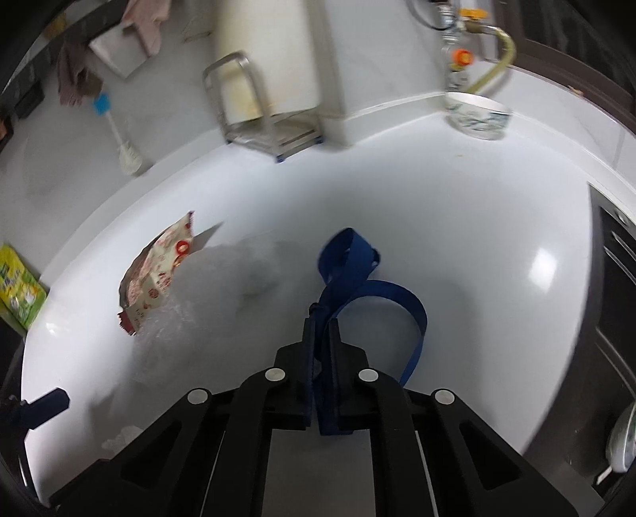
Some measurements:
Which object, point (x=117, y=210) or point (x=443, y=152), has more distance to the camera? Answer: Point (x=117, y=210).
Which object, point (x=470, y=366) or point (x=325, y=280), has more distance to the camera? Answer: Point (x=325, y=280).
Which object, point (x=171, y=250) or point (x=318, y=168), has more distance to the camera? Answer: Point (x=318, y=168).
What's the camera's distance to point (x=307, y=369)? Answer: Approx. 3.3 inches.
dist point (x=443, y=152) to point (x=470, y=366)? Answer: Approx. 10.5 inches.
